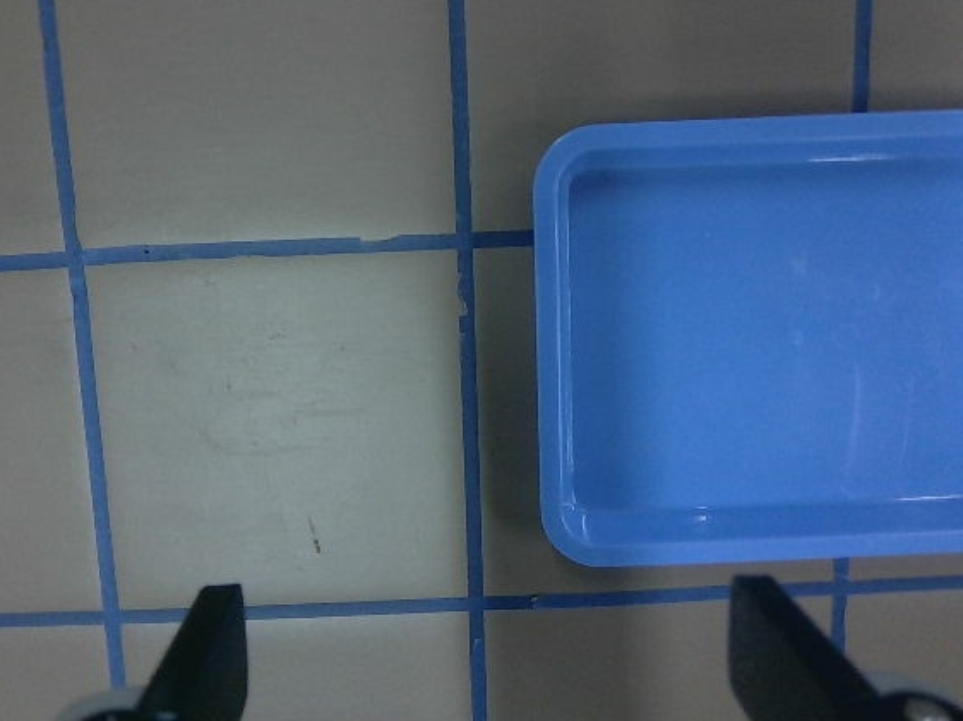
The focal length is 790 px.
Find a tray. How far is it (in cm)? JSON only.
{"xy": [751, 276], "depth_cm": 49.1}
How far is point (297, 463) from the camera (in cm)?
51.1
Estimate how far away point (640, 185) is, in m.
0.48
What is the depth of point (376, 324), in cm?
49.7
